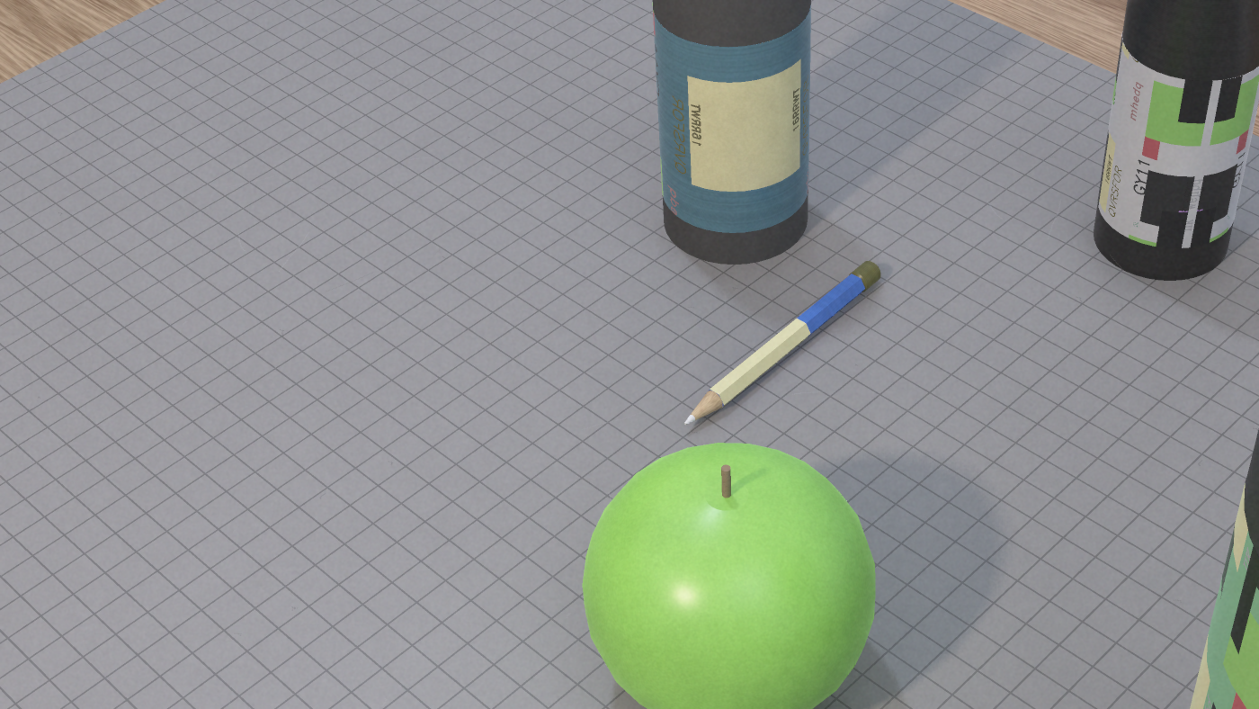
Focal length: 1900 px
Query: what depth is the pencil seen at (787, 340) at
(in mm) Just the number.
Result: 652
Query: Quick one: depth of the surface at (1217, 197)? (in mm) Just the number.
Result: 652
Query: what is distance of the surface at (670, 168) to the camera
(in mm) Just the number.
Result: 681
Query: the depth at the surface at (477, 178)? (in mm) Just the number.
Result: 740
Query: Can you see whether the surface at (882, 578) or the surface at (24, 16) is farther from the camera?
Result: surface at (24, 16)
Query: From where this photo was taken, how far away is the surface at (178, 384)? (in mm) Just the number.
Result: 662
Query: Camera-to-surface at (828, 468) range? (in mm) Just the number.
Result: 616
Query: I want to know how far the surface at (670, 168) is from the pencil seen at (787, 340). (in mm) Just the number.
Result: 79
